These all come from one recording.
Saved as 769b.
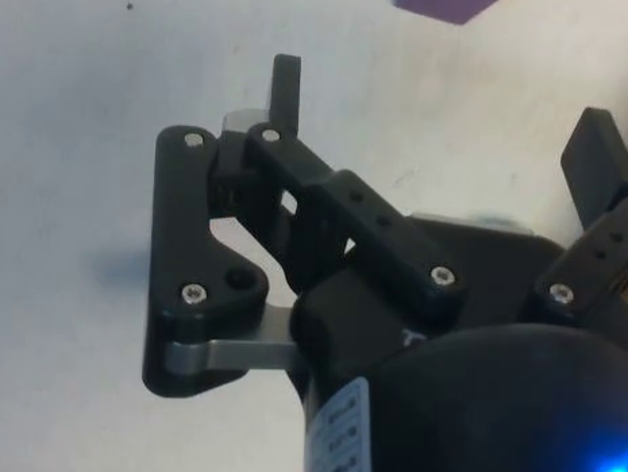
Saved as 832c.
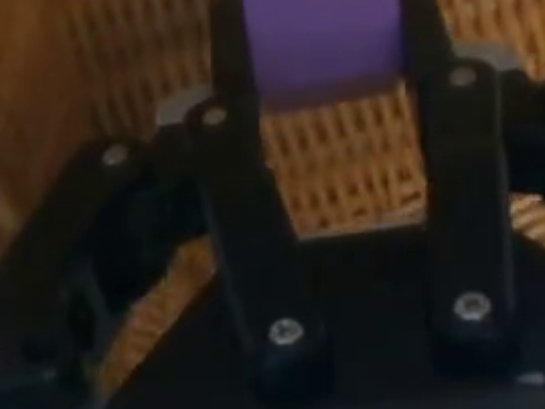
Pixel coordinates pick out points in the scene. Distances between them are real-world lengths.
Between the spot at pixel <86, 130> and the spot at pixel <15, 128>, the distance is 0.04 m.
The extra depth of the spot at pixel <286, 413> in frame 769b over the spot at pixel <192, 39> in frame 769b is 0.16 m.
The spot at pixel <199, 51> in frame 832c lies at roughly 0.33 m from the camera.
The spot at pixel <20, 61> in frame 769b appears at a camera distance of 0.33 m.
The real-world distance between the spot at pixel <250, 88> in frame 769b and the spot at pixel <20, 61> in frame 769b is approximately 0.09 m.
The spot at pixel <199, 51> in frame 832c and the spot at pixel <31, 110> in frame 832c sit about 0.05 m from each other.
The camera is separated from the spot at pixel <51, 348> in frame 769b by 0.44 m.
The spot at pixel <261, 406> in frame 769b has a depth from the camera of 0.48 m.
